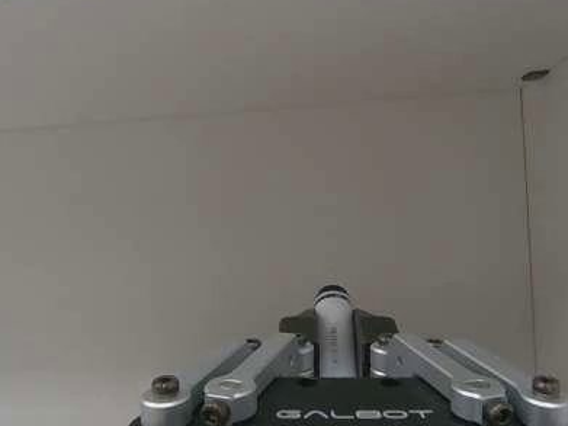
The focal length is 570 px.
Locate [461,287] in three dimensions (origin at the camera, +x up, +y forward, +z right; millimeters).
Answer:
(-41, 315, 99)

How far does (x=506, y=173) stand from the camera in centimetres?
30.6

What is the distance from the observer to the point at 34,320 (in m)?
0.358

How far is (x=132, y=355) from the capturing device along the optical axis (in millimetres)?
351

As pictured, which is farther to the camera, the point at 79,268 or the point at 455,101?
the point at 79,268

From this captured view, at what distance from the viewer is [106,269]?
1.141 feet

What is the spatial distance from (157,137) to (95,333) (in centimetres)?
12.5

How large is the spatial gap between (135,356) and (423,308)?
174 millimetres

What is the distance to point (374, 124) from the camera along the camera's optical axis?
0.316 m

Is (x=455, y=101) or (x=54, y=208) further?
(x=54, y=208)

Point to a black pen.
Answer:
(333,313)

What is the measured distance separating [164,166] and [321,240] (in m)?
0.102

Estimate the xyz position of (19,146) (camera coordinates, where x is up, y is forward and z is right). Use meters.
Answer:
(0.041, 0.352, -0.161)

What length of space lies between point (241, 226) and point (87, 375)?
13.4 cm

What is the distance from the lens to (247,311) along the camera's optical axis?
1.108 feet

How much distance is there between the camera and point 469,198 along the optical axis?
1.019 ft

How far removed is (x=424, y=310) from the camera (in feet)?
1.050
